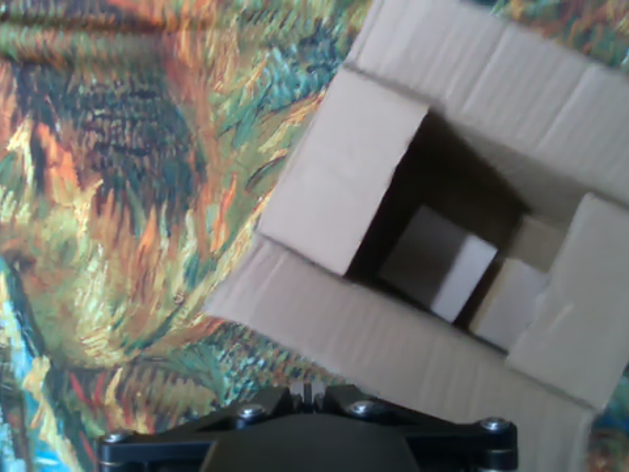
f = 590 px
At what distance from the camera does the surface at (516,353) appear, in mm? 321 mm
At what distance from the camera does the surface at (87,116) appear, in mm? 486 mm
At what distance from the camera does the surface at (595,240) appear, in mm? 315 mm
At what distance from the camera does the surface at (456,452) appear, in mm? 118 mm
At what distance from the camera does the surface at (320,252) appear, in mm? 320 mm
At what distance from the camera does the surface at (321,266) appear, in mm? 324 mm
